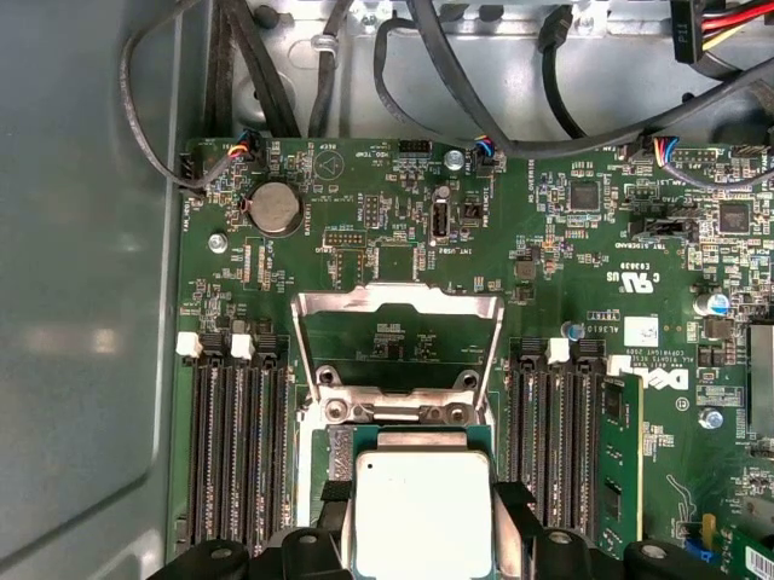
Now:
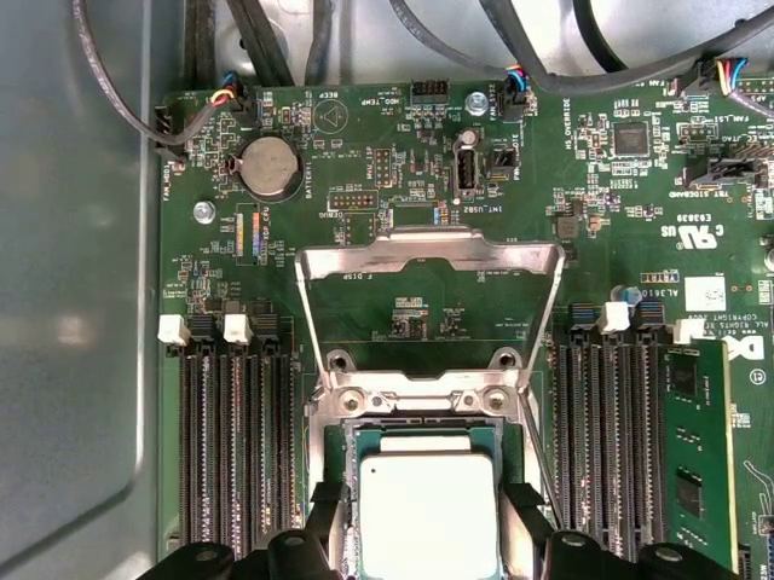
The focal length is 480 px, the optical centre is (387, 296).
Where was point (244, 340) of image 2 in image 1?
[248, 356]
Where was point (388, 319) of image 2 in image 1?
[370, 342]
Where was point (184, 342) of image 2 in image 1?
[197, 355]
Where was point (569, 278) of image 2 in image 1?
[526, 313]
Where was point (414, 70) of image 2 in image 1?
[402, 128]
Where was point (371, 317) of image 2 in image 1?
[356, 339]
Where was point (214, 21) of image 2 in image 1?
[232, 73]
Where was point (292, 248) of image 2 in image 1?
[291, 277]
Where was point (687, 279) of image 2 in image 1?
[626, 318]
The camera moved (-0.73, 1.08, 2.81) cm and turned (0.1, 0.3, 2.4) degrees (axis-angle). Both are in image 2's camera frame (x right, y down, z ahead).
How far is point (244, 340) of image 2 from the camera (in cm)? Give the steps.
Match in image 1: (248, 356)
Lens distortion: small
Without the rotation = (248, 356) rotated by (-0.1, -0.3, -2.4) degrees = (248, 363)
Shift in y = 363 - 340 = 23 px
Pixels from centre = 363 - 296 = 67 px
Depth = (focal length * move down - pixels from centre * move ahead) / shift = (480 * 1.08 - 67 * 2.81) / 23 = (518.4 - 188.27) / 23 = 330.13 / 23 = 14.4 cm
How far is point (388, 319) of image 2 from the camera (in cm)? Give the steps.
Match in image 1: (370, 342)
Lens distortion: small
Without the rotation = (370, 342) rotated by (-0.1, -0.3, -2.4) degrees = (369, 344)
Shift in y = 344 - 319 = 25 px
Pixels from centre = 344 - 296 = 48 px
Depth = (focal length * move down - pixels from centre * move ahead) / shift = (480 * 1.08 - 48 * 2.81) / 25 = (518.4 - 134.88) / 25 = 383.52 / 25 = 15.3 cm
